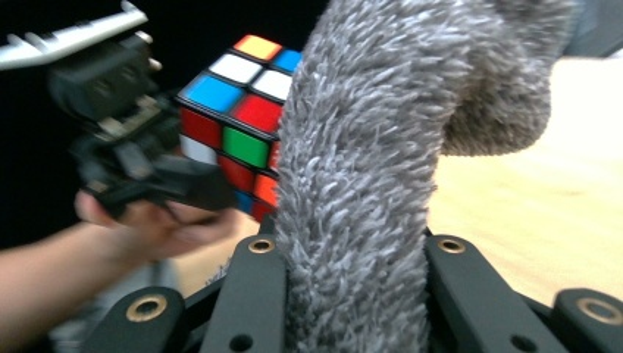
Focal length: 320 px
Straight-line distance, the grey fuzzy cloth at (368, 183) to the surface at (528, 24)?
The distance is about 4.7 centimetres.

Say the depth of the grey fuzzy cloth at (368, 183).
About 6.5 centimetres.

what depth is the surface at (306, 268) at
Looks like 6.7 centimetres.

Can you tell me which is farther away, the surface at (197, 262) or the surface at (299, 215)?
I think the surface at (197, 262).

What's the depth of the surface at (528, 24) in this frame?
6.6 centimetres or so.

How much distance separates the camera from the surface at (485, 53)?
The depth is 6.2 centimetres.

